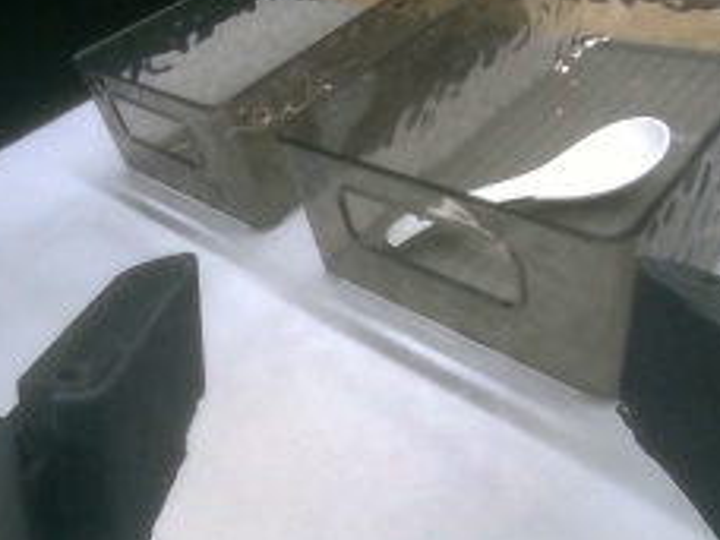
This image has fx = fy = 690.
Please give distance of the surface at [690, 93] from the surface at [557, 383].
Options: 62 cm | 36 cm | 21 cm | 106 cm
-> 21 cm
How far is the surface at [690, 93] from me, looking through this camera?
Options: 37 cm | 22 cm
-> 37 cm
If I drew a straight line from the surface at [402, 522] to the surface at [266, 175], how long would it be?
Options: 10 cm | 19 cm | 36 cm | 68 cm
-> 19 cm
